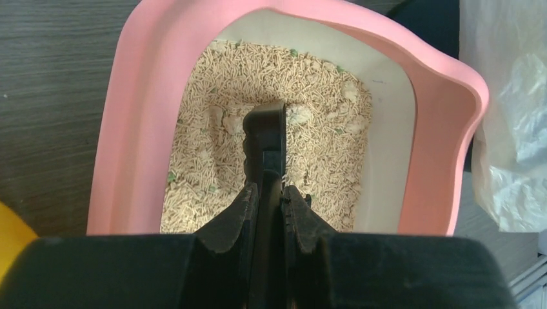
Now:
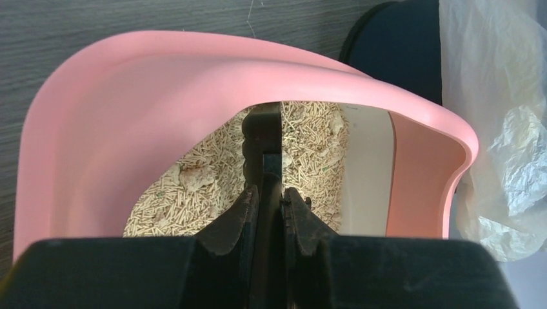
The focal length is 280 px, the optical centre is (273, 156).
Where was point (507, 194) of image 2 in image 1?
[516, 139]
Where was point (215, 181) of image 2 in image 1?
hidden
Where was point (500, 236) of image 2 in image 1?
[514, 195]
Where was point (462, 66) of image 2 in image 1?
[477, 27]
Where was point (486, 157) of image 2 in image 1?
[496, 105]
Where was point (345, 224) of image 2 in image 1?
[365, 193]
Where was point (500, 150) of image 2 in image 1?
[509, 97]
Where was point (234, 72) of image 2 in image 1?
out of view
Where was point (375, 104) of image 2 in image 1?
[388, 37]
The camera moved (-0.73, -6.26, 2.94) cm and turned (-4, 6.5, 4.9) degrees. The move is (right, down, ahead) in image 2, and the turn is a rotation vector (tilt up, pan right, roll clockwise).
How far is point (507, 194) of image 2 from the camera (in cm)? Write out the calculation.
Same point in image 1: (516, 139)
Lens distortion: small
Without the rotation = (516, 139) rotated by (4, -6.5, -4.9) degrees = (464, 104)
Disparity in y = 104 - 194 = -90 px
Pixels from centre = 104 - 156 = -52 px
Depth = (focal length · move down - pixels from centre · move ahead) / disparity = (280 · (-6.26) - (-52) · 2.94) / (-90) = (-1752.8 - (-152.88)) / (-90) = -1599.92 / (-90) = 17.8 cm
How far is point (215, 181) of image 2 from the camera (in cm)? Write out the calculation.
Same point in image 1: hidden, so can't triangulate
Estimated depth ≈ 23.4 cm
